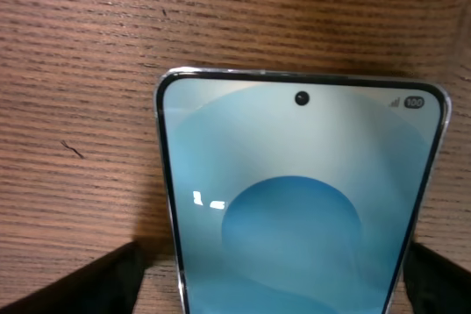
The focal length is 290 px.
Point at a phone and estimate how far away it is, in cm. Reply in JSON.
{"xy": [298, 151], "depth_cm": 7.3}
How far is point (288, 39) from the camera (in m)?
0.070
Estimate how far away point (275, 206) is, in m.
0.080
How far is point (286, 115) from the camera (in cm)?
6.9
